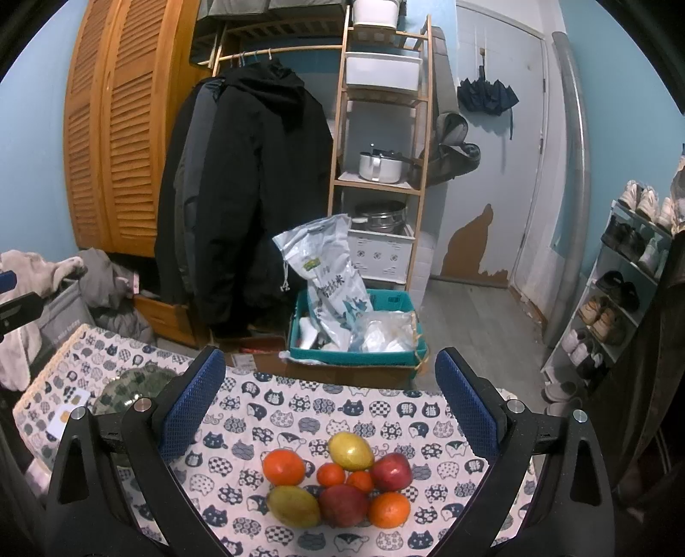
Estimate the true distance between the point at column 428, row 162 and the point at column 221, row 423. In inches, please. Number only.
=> 36.2
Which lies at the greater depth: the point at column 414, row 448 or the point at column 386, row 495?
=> point at column 414, row 448
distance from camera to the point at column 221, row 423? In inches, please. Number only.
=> 15.3
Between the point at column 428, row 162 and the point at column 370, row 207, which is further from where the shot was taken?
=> point at column 370, row 207
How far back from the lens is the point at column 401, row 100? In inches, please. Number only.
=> 30.0
